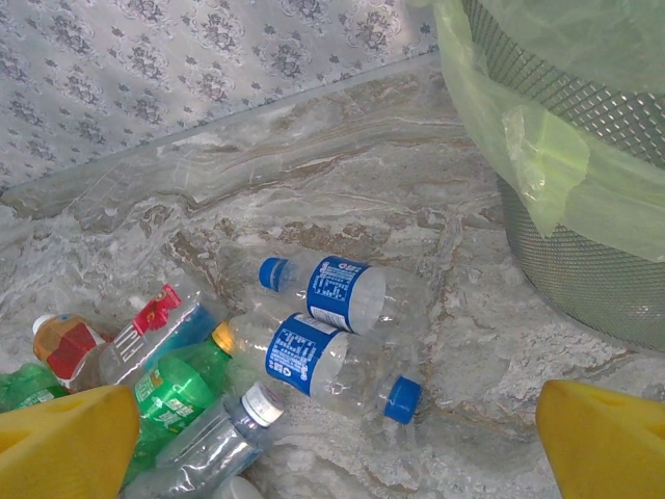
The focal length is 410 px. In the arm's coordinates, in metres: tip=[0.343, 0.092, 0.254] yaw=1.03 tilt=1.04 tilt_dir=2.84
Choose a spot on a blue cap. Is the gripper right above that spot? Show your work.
Blue cap: at (402, 402)
Where the gripper would land: (468, 465)
Error right in the picture ≈ -0.033 m
Error up in the picture ≈ 0.037 m
Picture right, in the arm's axes = (cos(yaw), sin(yaw)) = (cos(1.03), sin(1.03)) = (0.515, 0.857)
Picture up, in the arm's axes = (-sin(yaw), cos(yaw)) = (-0.857, 0.515)
Move = error right × picture right + error up × picture up = -0.033 × (0.515, 0.857) + 0.037 × (-0.857, 0.515) = (-0.049, -0.009) m
Target = tip + move = (0.343, 0.092) + (-0.049, -0.009) = (0.294, 0.083) m
Length of the move = √((-0.049)² + (-0.009)²) = 0.050 m
Lined up (within 0.02 m)? 0.050 ≥ 0.02, so no
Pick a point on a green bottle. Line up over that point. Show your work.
Green bottle: at (185, 382)
Where the gripper would land: (468, 465)
Error right in the picture ≈ -0.207 m
Error up in the picture ≈ 0.065 m
Picture right, in the arm's axes = (cos(yaw), sin(yaw)) = (cos(1.03), sin(1.03)) = (0.515, 0.857)
Picture up, in the arm's axes = (-sin(yaw), cos(yaw)) = (-0.857, 0.515)
Move = error right × picture right + error up × picture up = -0.207 × (0.515, 0.857) + 0.065 × (-0.857, 0.515) = (-0.162, -0.144) m
Target = tip + move = (0.343, 0.092) + (-0.162, -0.144) = (0.181, -0.052) m
Length of the move = √((-0.162)² + (-0.144)²) = 0.217 m
Lined up already (within 0.02 m)? 0.217 ≥ 0.02, so no
